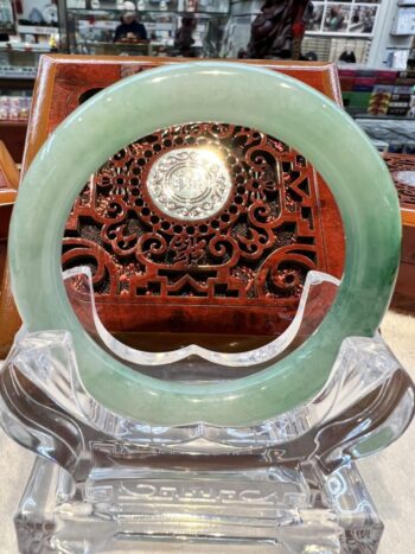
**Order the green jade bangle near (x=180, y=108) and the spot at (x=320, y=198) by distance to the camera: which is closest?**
The green jade bangle near (x=180, y=108)

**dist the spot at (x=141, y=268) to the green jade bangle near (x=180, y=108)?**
Approximately 0.064 metres

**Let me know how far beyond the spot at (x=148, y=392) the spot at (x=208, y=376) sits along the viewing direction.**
Approximately 0.026 metres

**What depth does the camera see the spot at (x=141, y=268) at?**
Approximately 0.201 metres

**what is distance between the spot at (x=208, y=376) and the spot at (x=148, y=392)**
Approximately 0.029 metres

